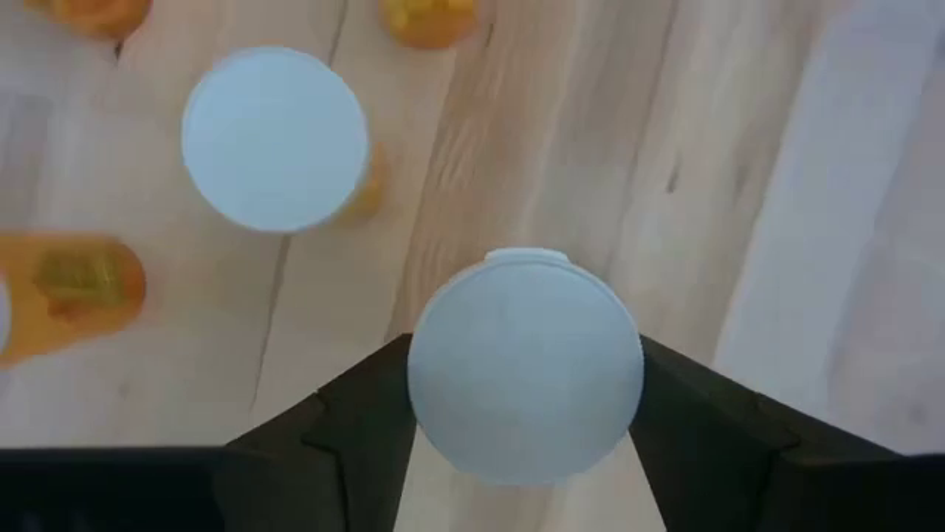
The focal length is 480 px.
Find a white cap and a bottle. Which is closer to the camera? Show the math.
White cap: pixel (526, 359), depth: about 8.8 cm
Bottle: pixel (70, 274), depth: about 15.4 cm
Compare the depths: 8.8 < 15.4
Closer: white cap
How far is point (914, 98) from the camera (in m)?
0.189
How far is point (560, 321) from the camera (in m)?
0.087
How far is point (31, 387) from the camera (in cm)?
18.2
